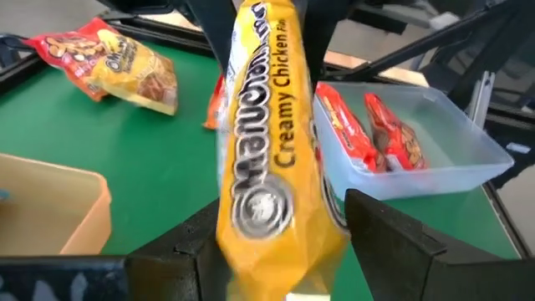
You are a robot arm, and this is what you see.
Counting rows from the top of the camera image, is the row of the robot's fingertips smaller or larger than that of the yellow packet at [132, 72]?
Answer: The row number is larger for the robot's fingertips.
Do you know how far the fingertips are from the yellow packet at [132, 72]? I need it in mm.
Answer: 344 mm in a straight line.
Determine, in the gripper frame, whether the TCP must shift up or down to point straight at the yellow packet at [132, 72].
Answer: The gripper should go up.
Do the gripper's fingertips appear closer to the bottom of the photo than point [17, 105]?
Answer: Yes.
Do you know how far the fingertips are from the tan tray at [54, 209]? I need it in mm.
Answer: 277 mm in a straight line.
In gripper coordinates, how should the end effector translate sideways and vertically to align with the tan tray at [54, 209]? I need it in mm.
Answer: The gripper should go 225 mm to the left and 89 mm down.
